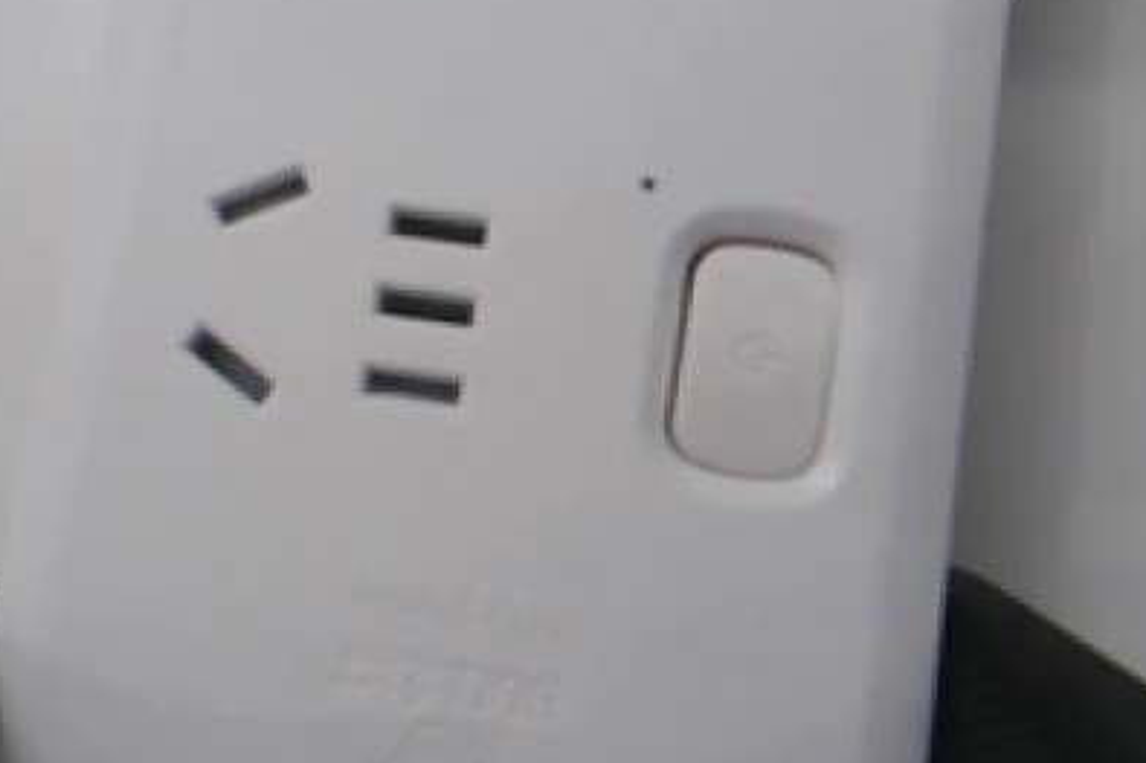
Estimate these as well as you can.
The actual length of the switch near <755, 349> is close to 0.7 in.
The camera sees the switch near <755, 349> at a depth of 4.1 in.
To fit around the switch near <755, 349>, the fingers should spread 0.4 in.
